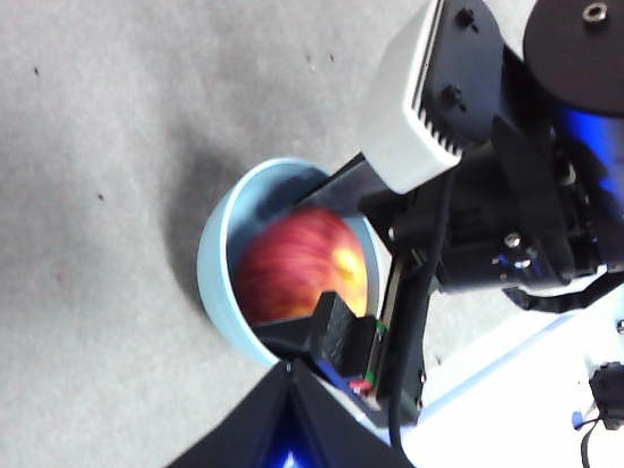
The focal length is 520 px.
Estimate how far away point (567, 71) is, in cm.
15.6
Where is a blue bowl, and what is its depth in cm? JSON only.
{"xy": [263, 195], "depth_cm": 28.4}
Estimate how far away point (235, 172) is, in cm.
33.1
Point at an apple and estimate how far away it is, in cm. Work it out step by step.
Location: (306, 255)
Endpoints: (237, 270), (364, 259)
Apparent size = √((364 − 237)² + (270 − 259)²) = 127 px
Real size ≈ 7.0 cm
Depth = focal length × real size / apparent size = 520 × 7.0 / 127 = 28.7 cm
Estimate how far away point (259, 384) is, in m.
0.115
